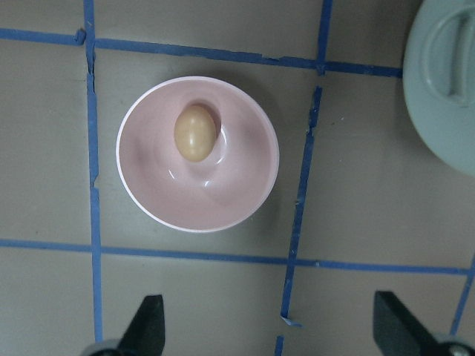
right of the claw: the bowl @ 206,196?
nope
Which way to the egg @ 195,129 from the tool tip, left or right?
left
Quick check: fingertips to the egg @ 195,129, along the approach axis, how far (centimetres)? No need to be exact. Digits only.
19
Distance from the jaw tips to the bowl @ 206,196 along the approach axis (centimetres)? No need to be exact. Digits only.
21
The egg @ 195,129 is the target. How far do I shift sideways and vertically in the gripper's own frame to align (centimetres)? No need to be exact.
left by 6; up by 9
